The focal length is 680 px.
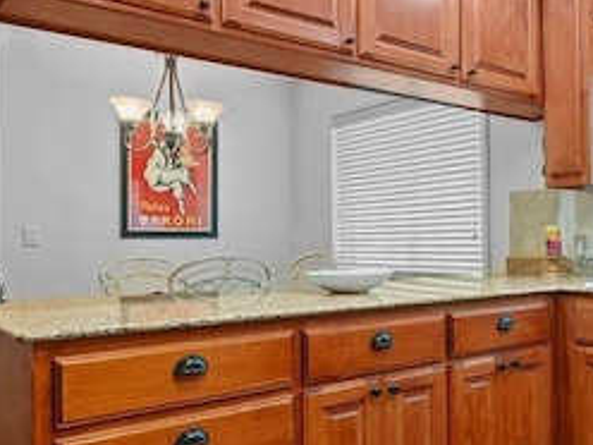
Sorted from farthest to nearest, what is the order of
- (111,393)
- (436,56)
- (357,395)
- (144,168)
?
1. (144,168)
2. (436,56)
3. (357,395)
4. (111,393)

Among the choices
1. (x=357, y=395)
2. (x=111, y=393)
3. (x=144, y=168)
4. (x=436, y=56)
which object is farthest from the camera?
(x=144, y=168)

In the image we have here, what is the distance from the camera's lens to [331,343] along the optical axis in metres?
2.02

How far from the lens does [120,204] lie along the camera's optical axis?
5.01 meters

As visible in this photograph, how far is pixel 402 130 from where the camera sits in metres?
4.46

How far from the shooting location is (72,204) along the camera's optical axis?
489 cm

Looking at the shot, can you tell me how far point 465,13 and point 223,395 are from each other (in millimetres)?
1903

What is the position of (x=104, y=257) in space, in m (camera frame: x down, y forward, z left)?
(0.25, 4.96, 1.24)

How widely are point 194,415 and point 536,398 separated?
4.64 ft

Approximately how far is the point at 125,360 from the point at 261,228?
3.90 metres

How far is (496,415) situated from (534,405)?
220mm

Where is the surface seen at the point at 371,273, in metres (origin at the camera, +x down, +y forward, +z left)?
(0.19, 2.48, -0.29)

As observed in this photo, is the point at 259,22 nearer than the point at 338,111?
Yes

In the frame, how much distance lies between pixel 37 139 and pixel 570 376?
12.1ft

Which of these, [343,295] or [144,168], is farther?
[144,168]

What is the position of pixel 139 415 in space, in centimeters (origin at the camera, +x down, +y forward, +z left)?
(46, 171, 36)

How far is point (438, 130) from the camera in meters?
4.11

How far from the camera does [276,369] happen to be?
6.27 ft

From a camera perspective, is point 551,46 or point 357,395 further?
point 551,46

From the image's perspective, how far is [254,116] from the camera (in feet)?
18.2

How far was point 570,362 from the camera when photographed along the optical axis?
8.34 feet

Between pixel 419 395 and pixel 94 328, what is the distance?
1.07 m

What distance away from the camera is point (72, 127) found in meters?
4.90
